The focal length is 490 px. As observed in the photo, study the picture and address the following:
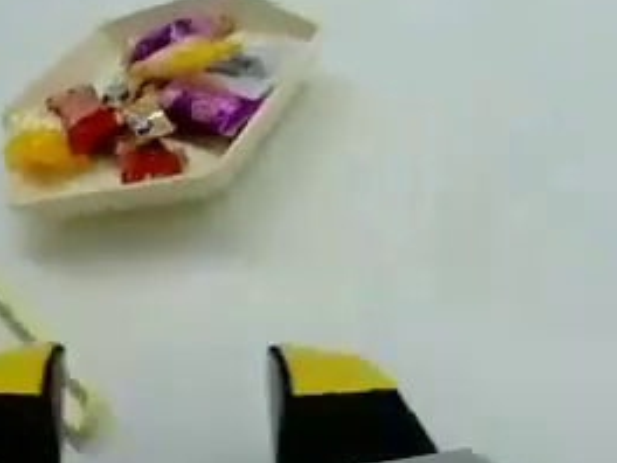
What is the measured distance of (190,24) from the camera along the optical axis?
1.028 feet

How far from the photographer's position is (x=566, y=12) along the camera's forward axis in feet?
0.899

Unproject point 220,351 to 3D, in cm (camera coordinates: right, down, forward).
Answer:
(-3.3, 4.9, 19.4)

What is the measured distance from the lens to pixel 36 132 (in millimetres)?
255

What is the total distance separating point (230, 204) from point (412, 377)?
12.3 cm

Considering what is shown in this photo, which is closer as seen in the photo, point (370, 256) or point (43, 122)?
point (370, 256)

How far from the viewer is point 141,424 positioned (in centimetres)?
17.7

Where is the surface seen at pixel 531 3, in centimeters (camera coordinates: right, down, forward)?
(16.2, -14.0, 28.9)

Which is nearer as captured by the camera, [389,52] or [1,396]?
[1,396]

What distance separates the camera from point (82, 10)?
0.468 meters

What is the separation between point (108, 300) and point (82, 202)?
0.168 ft

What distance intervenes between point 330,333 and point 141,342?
8.0 cm

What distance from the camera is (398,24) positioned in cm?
30.5

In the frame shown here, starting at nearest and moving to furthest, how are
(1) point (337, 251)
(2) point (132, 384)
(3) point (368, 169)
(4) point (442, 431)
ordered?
1. (4) point (442, 431)
2. (2) point (132, 384)
3. (1) point (337, 251)
4. (3) point (368, 169)

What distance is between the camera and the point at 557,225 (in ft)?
0.639

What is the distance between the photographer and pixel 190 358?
0.193 metres

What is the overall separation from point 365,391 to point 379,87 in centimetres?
20.8

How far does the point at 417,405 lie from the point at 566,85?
0.183 m

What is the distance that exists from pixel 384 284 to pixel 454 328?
0.035 metres

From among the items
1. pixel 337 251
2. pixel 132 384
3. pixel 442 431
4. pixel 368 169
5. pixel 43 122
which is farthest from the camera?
pixel 43 122

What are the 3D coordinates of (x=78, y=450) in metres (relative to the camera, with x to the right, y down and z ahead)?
(-0.084, 0.093, 0.172)

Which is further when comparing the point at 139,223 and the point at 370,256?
the point at 139,223

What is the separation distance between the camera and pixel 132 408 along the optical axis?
0.182 metres
